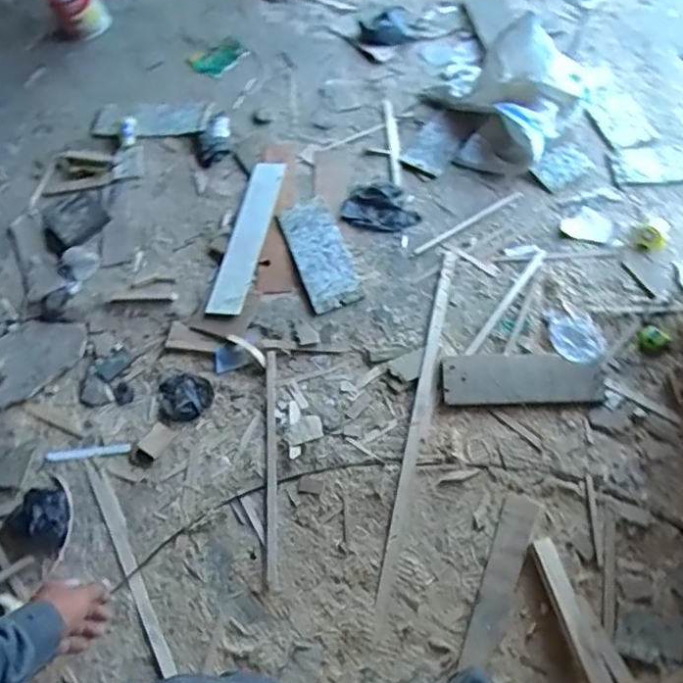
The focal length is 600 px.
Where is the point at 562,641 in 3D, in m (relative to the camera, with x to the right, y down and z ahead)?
(0.486, 0.658, 1.303)

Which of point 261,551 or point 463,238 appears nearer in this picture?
point 261,551

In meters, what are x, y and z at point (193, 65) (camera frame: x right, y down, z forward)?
(-0.590, -1.104, 2.417)

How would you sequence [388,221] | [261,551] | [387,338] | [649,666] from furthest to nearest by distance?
[388,221]
[387,338]
[261,551]
[649,666]

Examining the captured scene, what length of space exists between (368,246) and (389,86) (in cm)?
75.3

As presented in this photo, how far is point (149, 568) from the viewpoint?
149.7 cm

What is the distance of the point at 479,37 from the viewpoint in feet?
7.38

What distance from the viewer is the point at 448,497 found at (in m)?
1.48

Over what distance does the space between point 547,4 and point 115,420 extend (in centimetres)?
225.2

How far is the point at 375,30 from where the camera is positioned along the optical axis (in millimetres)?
2276

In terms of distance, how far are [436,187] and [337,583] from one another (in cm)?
123.1

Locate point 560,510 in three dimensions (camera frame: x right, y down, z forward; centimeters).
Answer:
(52.4, 40.4, 142.4)

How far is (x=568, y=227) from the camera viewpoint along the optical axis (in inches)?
71.59

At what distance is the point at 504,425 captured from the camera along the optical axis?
155.8 centimetres

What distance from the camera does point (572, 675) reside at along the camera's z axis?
4.168 ft

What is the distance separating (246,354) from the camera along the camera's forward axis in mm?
1746

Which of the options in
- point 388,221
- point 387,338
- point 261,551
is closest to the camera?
point 261,551

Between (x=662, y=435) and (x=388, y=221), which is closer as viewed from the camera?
(x=662, y=435)

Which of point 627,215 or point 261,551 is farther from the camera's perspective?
point 627,215

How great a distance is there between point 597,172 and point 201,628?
1754 mm

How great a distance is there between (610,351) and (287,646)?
43.68 inches

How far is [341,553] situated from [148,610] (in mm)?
481

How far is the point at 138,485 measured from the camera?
1.61 meters
